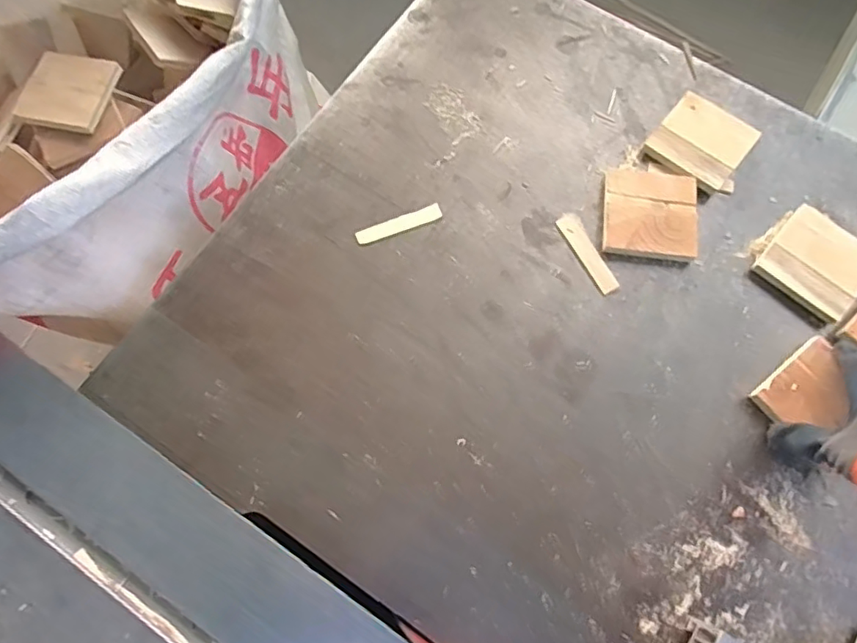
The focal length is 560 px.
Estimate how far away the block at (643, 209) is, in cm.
56.6
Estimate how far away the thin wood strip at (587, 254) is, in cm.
55.8
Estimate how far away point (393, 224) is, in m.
0.562
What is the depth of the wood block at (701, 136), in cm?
59.3
